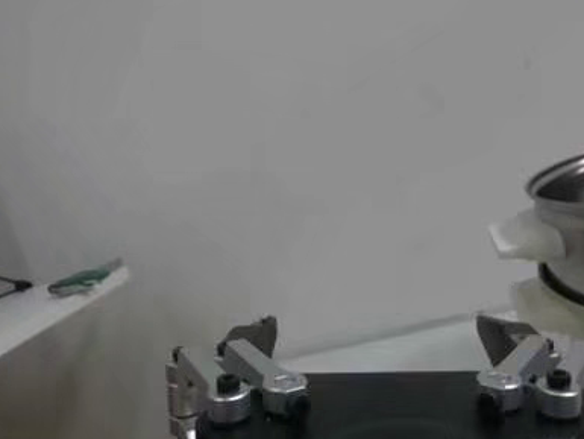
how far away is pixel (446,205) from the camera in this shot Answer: 68.5cm, roughly.
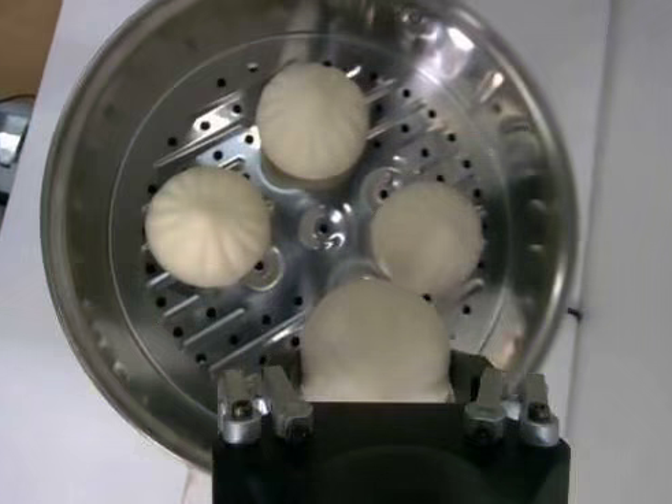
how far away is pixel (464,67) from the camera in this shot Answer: 28.4cm, roughly.
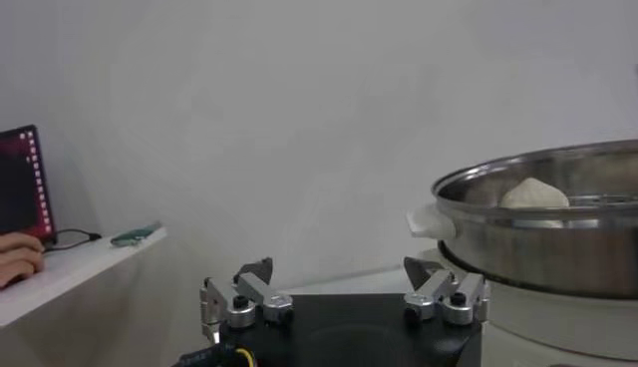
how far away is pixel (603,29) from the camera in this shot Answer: 60.3cm, roughly.
